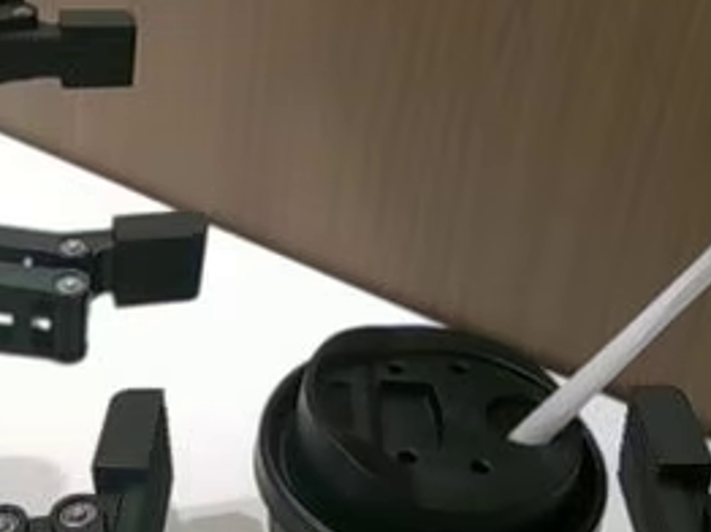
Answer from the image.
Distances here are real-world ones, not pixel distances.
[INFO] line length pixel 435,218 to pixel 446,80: 63 millimetres
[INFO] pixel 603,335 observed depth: 451 millimetres
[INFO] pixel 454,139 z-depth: 449 millimetres
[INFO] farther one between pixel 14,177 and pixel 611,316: pixel 14,177
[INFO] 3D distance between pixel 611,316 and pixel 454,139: 98 millimetres
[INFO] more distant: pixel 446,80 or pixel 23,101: pixel 23,101
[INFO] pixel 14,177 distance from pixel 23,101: 46 millimetres
